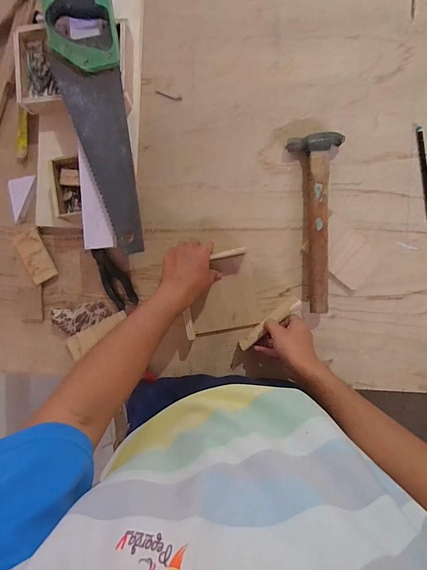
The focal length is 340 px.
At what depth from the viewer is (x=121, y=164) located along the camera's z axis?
553mm

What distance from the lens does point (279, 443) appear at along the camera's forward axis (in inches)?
13.15

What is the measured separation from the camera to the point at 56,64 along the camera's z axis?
0.56 meters

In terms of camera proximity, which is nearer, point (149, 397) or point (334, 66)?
point (149, 397)

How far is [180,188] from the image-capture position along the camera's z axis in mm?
643

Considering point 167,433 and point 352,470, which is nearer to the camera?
point 352,470

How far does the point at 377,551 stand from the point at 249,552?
0.09 metres

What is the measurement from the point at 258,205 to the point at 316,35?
0.31m

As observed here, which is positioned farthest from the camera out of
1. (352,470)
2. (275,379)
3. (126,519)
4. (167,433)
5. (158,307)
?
(275,379)

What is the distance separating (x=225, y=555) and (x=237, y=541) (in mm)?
15

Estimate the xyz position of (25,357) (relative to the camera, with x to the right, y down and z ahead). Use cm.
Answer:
(-37.7, 14.8, 64.8)

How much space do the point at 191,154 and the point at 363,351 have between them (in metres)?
0.48

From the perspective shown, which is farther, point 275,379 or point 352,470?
point 275,379

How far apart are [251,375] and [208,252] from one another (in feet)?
0.82

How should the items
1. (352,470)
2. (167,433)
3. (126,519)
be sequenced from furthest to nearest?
(167,433) > (352,470) > (126,519)

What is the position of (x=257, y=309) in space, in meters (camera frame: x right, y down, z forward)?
(0.080, 0.047, 0.631)

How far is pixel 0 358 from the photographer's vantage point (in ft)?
2.14

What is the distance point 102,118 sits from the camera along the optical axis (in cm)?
55.5

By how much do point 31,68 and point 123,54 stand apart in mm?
183

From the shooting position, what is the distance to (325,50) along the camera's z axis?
2.071 ft

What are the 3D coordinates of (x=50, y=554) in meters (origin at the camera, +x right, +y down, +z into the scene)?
(-0.098, 0.162, 0.188)

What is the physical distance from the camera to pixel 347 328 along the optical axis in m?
0.63

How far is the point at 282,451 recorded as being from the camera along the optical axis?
322mm
